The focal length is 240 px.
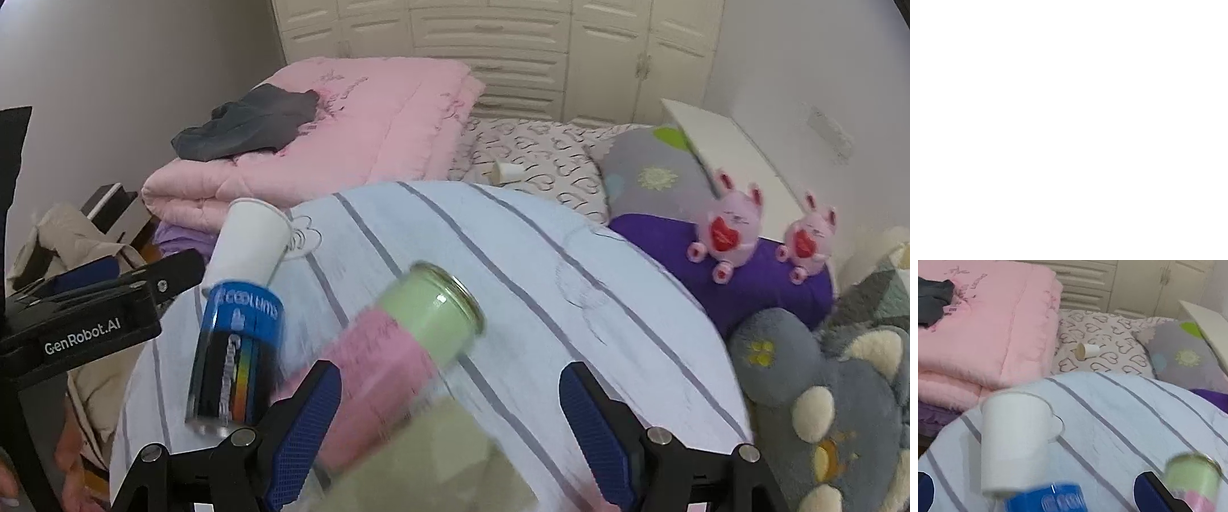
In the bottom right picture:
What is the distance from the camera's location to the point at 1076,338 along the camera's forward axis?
121.4 cm

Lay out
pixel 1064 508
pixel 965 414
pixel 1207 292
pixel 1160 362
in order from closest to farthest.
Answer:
pixel 1064 508 → pixel 965 414 → pixel 1160 362 → pixel 1207 292

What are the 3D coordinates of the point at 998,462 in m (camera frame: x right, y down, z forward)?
(-0.058, 0.061, 0.179)

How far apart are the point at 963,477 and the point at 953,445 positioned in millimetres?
43

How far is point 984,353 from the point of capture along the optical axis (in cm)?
65.3

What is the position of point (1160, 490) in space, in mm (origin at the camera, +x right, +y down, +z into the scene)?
(39, 43, 92)

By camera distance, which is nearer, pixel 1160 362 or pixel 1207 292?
pixel 1160 362

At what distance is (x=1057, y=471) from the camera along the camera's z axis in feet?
0.774

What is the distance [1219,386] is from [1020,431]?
36.69 inches

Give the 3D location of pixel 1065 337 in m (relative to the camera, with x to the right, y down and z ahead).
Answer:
(-0.033, -0.232, 1.159)

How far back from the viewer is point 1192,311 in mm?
1359

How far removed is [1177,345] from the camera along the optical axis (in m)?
1.081

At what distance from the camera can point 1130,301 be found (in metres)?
1.836

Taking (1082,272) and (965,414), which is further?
(1082,272)

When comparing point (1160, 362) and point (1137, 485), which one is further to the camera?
point (1160, 362)

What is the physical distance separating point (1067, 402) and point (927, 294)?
0.712 meters

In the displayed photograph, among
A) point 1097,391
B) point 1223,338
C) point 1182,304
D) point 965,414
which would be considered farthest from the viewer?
point 1182,304

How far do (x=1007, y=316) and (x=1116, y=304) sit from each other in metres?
1.272

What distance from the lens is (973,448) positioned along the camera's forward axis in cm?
23.7

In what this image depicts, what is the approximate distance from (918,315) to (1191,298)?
76.66 inches

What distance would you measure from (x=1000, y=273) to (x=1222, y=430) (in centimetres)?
109.0

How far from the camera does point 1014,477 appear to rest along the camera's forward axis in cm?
17.2

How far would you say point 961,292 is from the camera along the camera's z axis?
84.9cm
